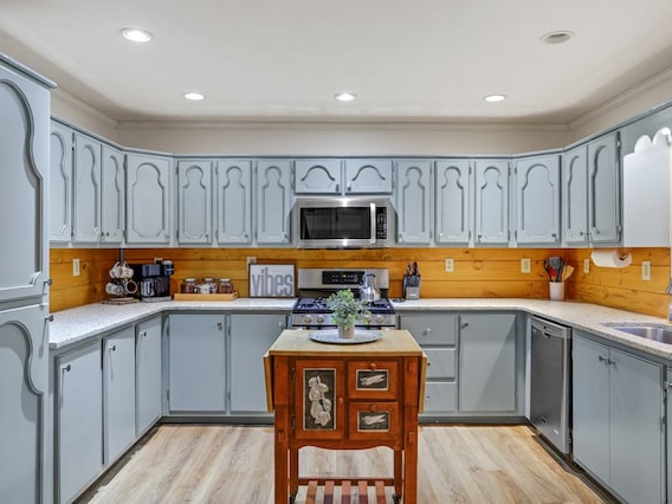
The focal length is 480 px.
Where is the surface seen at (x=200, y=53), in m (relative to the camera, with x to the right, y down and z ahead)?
(-0.78, -1.15, 2.78)

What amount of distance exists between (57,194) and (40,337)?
1.10 meters

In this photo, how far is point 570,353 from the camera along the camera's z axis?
2957 millimetres

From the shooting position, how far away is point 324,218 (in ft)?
13.0

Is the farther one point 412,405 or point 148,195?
point 148,195

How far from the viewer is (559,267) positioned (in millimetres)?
4153

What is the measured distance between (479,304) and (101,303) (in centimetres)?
302

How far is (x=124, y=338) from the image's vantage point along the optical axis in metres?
3.07

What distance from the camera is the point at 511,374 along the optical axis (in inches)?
146

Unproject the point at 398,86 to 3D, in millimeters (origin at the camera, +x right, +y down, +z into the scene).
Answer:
(437, -1157, 3340)

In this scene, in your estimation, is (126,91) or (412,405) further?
(126,91)

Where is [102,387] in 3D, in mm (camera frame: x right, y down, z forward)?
(-1347, 782, 2784)

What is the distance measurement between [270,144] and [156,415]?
2.42 m

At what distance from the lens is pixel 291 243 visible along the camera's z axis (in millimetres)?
4024

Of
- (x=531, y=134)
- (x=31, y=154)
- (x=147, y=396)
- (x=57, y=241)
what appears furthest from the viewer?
(x=531, y=134)

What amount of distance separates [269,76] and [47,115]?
1.44 meters

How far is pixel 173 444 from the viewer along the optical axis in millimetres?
3393

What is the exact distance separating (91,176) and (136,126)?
1.22 metres

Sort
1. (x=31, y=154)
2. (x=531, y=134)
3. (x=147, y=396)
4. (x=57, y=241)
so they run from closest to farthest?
(x=31, y=154), (x=57, y=241), (x=147, y=396), (x=531, y=134)

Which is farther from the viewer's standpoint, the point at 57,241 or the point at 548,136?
the point at 548,136

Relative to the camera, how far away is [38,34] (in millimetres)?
2556

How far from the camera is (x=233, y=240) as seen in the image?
4.04 meters

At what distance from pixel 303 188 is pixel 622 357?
261 centimetres
